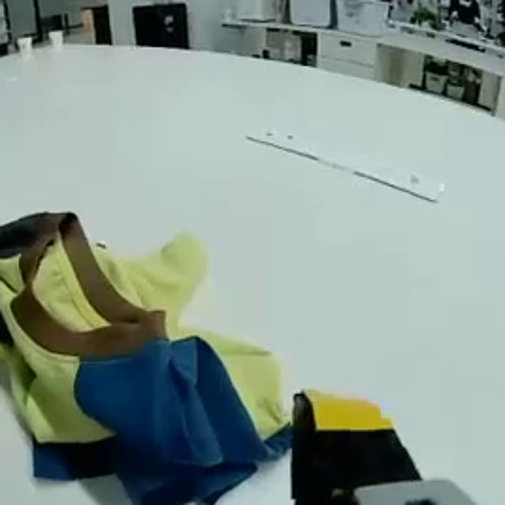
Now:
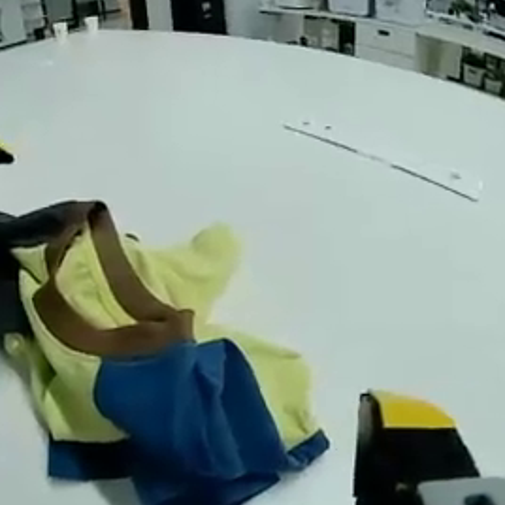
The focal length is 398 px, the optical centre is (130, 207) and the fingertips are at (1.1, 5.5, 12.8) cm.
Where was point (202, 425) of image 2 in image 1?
[181, 416]
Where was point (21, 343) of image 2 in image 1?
[0, 351]
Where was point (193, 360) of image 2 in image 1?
[167, 358]
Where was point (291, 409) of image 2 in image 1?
[263, 402]
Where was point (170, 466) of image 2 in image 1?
[152, 457]
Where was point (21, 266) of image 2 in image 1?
out of view
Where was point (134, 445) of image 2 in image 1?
[118, 441]
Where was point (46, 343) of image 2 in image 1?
[25, 348]
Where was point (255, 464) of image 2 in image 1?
[233, 453]
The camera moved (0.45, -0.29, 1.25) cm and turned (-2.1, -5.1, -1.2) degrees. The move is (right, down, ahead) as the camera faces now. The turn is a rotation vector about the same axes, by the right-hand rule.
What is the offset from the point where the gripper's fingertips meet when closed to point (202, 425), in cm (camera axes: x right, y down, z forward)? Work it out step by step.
In image 1: (181, 416)
Lens distortion: too large to triangulate
Depth: about 14.8 cm
Right of the camera: about 3.0 cm
Down from the camera: about 9.2 cm
Offset = (right, down, depth) - fingertips = (3.0, 9.2, 14.8) - (1.1, 5.5, 12.8) = (1.9, 3.7, 2.0) cm
Would the fingertips close on that exact spot? no
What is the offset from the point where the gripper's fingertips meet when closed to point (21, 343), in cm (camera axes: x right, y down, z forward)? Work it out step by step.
In image 1: (0, 351)
Lens distortion: too large to triangulate
Depth: about 24.3 cm
Right of the camera: about -7.1 cm
Down from the camera: about 8.9 cm
Offset = (right, down, depth) - fingertips = (-7.1, 8.9, 24.3) - (1.1, 5.5, 12.8) = (-8.2, 3.4, 11.5) cm
Would the fingertips close on that exact spot? no
